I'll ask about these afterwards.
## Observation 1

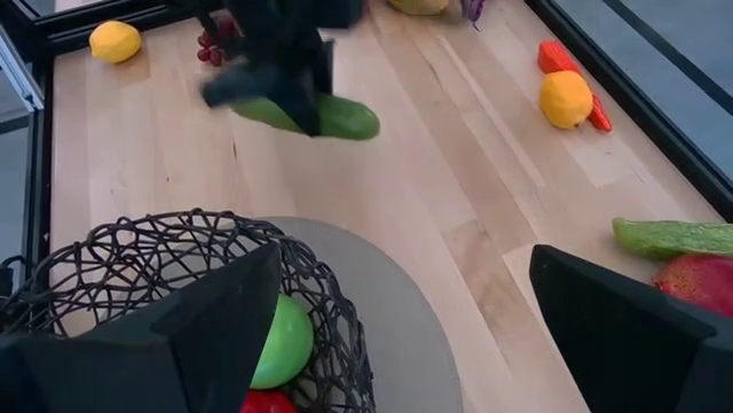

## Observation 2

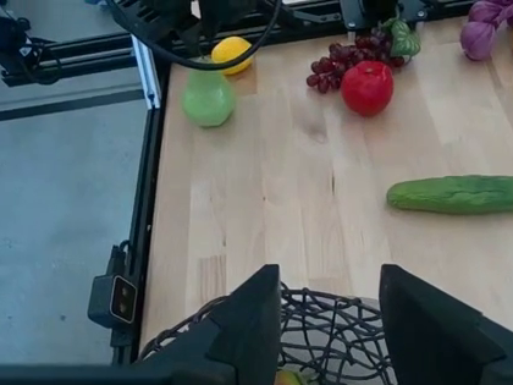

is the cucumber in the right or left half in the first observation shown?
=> right
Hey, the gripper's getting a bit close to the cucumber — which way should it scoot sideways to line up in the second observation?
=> right
